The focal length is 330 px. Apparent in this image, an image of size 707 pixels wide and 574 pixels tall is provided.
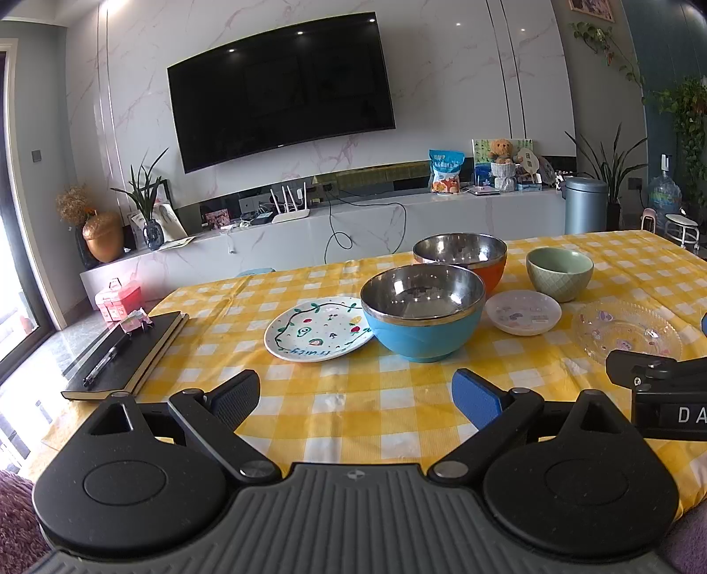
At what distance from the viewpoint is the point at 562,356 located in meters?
0.28

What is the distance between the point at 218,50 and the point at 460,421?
1952 millimetres

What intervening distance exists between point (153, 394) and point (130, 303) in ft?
5.36

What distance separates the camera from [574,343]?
294mm

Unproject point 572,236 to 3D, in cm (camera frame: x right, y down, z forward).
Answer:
(45.7, -12.2, 57.9)

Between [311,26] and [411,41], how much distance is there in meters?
0.53

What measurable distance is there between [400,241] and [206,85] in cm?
136.1

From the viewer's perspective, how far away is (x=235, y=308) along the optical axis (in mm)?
509

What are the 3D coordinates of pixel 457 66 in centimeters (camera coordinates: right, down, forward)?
(55.6, -123.4, 141.0)

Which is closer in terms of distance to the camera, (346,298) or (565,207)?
(346,298)

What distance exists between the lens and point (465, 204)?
1.51 m

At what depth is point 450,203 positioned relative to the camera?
1515 millimetres

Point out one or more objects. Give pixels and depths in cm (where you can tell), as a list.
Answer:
- blue bowl [422,314]
- table [345,415]: 27.1 cm
- black notebook [128,353]: 37.2 cm
- green vine [674,112]

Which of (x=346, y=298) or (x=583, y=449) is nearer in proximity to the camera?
(x=583, y=449)

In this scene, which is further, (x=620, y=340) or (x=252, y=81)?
(x=252, y=81)

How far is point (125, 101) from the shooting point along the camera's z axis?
4.740 ft

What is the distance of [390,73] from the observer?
1.44 meters

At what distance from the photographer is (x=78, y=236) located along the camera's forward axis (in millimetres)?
1607
